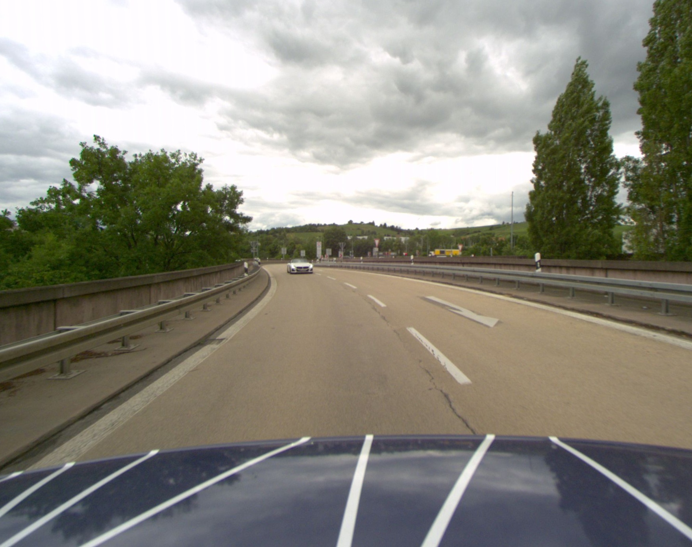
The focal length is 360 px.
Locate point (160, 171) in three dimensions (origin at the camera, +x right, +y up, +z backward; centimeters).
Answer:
(-904, 505, -1808)

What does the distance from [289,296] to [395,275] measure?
35.5ft

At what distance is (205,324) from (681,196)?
21.0 meters

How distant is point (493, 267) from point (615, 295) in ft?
26.2

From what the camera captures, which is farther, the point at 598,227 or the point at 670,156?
the point at 598,227

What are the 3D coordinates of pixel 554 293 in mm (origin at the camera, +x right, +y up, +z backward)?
(6702, -654, -11066)

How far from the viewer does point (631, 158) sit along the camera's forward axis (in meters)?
18.2

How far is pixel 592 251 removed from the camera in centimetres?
2277

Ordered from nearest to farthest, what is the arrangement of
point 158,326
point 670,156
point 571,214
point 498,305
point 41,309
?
point 41,309, point 158,326, point 498,305, point 670,156, point 571,214

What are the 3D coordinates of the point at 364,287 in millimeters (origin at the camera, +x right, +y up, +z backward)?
(959, -638, -17189)

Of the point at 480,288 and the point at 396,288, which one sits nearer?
the point at 480,288

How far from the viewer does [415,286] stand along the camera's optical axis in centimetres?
1656

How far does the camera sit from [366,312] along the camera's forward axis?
33.5ft

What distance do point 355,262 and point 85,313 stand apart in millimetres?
34617

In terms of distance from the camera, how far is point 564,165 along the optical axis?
22.5m

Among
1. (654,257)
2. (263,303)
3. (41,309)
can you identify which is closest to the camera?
(41,309)

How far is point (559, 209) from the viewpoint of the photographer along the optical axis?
22.6m

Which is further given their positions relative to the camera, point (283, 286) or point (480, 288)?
point (283, 286)

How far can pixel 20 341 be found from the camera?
5.41 m

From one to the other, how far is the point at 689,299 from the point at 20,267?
20.3 metres

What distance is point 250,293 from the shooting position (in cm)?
1545

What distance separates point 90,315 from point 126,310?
118 centimetres

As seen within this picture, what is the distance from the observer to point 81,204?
71.8ft
